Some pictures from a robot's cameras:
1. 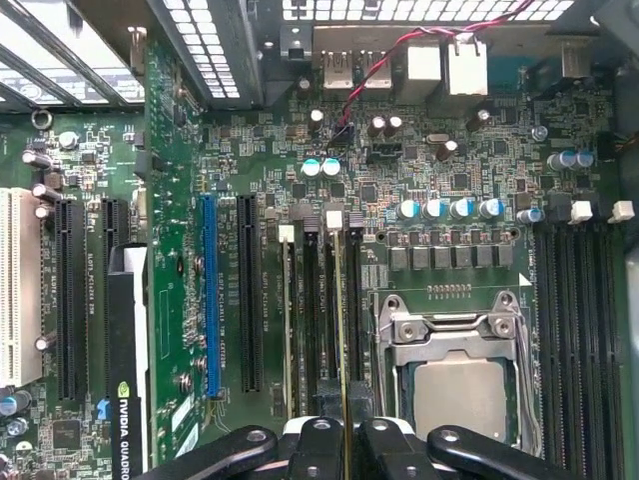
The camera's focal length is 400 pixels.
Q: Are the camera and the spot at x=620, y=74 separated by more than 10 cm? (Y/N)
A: Y
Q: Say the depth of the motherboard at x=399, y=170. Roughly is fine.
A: 19 cm
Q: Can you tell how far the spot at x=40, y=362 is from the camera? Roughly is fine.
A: 18 cm
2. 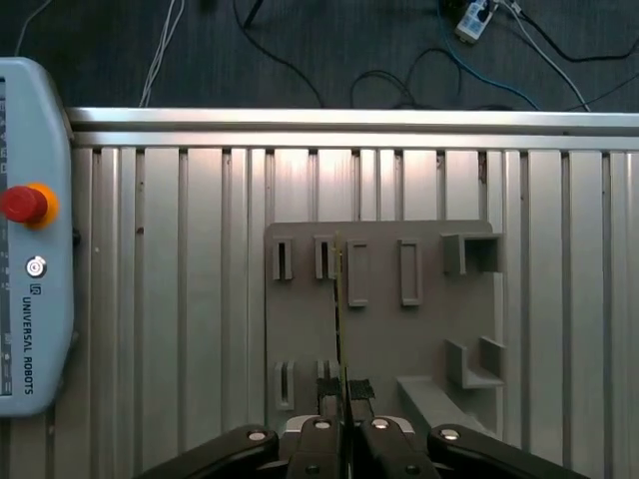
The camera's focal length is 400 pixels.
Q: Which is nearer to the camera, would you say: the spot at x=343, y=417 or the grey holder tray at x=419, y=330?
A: The spot at x=343, y=417
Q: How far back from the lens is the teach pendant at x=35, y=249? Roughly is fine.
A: 32 cm
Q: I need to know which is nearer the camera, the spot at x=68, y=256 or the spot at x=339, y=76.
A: The spot at x=68, y=256
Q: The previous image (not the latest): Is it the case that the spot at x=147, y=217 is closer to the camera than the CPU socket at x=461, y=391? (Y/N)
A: Y
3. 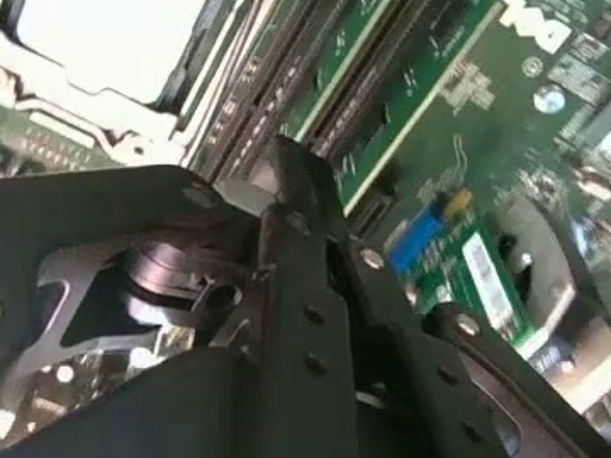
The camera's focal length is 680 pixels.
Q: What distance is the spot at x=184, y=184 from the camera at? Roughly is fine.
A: 12 cm
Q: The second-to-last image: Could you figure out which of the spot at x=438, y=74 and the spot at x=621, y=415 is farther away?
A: The spot at x=438, y=74
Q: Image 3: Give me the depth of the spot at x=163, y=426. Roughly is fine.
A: 8 cm
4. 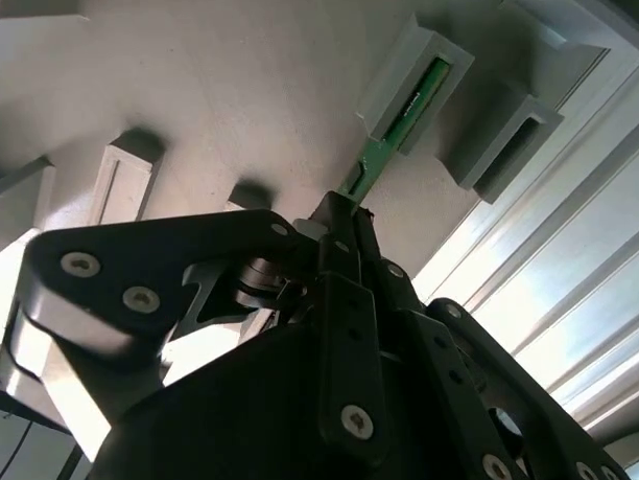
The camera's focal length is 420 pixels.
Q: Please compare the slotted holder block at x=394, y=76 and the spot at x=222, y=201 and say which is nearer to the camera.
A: The slotted holder block at x=394, y=76
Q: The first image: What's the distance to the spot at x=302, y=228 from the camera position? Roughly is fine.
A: 18 cm
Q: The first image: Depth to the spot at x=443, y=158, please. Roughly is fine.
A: 19 cm
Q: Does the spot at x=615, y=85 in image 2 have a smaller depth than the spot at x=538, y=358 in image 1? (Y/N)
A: N
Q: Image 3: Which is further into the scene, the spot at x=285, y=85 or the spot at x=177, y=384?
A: The spot at x=285, y=85
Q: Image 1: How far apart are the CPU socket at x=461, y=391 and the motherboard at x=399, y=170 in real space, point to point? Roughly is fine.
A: 11 cm
